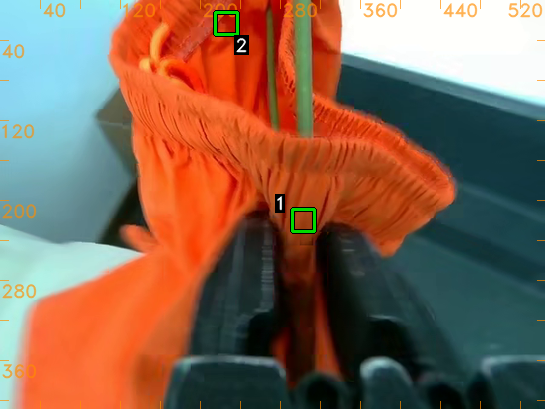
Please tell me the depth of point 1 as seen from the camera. 8 centimetres
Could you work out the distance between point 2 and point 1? 10 centimetres
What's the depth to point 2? 14 centimetres
